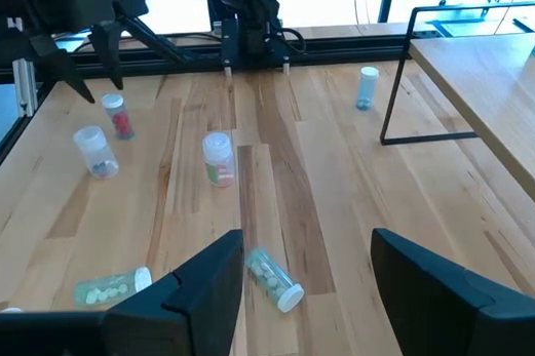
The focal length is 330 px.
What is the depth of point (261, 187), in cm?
41.1
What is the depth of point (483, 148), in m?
0.463
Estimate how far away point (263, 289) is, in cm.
32.0
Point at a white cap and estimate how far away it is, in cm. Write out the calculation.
Position in the image: (292, 297)
Opposite edges: (279, 309), (301, 287)
Span in the image = sqrt((301 - 279)^2 + (309 - 287)^2) = 31 px
True span: about 2.7 cm
Depth = focal length * true span / span in the image = 330 * 2.7 / 31 = 28.7 cm
